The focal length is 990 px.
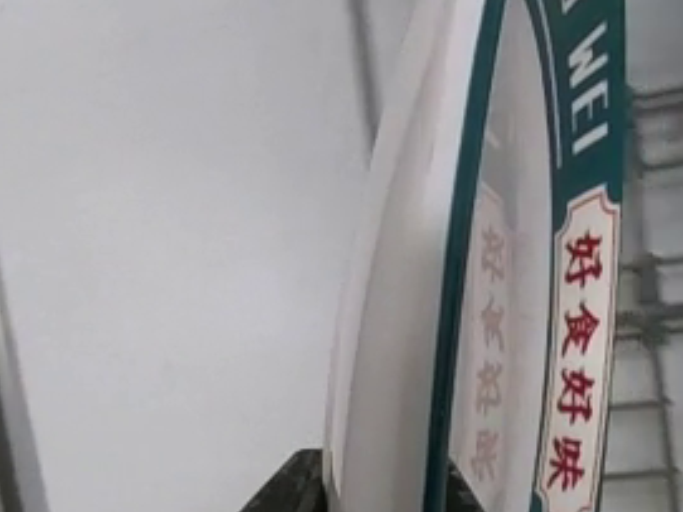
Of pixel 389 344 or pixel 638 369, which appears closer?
pixel 389 344

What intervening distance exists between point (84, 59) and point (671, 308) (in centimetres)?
34.4

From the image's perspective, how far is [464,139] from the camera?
104 millimetres

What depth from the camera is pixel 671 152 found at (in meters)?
0.429

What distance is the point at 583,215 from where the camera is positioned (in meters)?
0.216

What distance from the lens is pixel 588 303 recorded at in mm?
227

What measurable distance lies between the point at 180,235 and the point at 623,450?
25.7 centimetres

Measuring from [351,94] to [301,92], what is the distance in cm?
2.8

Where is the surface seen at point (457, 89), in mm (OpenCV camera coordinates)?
(12, -17, 105)

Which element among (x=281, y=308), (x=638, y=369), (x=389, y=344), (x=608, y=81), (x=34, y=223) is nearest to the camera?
(x=389, y=344)

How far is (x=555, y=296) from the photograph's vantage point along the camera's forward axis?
0.224 meters

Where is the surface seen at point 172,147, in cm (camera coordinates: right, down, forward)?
(-8.9, -5.6, 54.2)

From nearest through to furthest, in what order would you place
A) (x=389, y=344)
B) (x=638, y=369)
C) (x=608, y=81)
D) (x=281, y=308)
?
(x=389, y=344) → (x=608, y=81) → (x=638, y=369) → (x=281, y=308)

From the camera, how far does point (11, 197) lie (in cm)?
59.0

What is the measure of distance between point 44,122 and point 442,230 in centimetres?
51.6

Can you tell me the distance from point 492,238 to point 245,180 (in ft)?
1.098

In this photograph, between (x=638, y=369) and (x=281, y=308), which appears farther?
(x=281, y=308)

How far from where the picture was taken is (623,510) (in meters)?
0.437

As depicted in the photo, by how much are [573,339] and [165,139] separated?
0.357 metres

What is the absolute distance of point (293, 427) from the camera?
50.5cm

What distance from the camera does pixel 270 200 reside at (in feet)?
1.693

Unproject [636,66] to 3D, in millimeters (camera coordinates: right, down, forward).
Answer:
(129, -82, 432)
